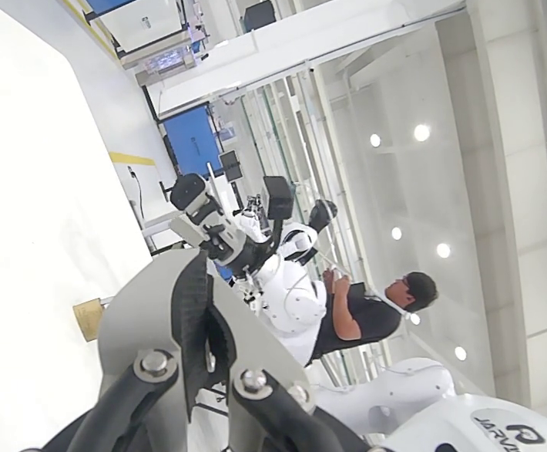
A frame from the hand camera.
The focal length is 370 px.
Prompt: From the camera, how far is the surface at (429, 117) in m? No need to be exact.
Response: 4.7 meters

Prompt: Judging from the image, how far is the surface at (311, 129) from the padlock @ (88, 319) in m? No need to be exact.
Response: 5.9 meters

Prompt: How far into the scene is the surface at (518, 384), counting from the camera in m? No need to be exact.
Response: 4.3 meters

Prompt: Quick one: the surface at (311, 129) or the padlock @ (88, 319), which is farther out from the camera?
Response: the surface at (311, 129)

